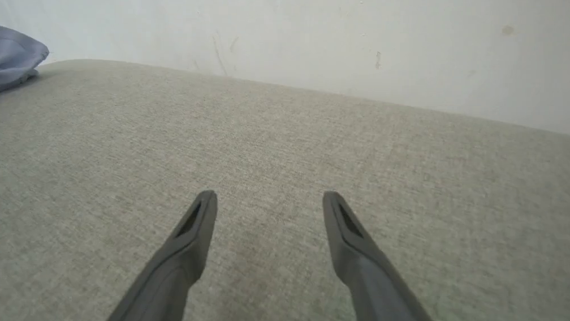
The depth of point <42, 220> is 136 millimetres.
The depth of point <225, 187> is 155 millimetres.
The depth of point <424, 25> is 315 millimetres.
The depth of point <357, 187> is 156 millimetres.
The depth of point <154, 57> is 553 millimetres.
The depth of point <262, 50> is 430 millimetres.
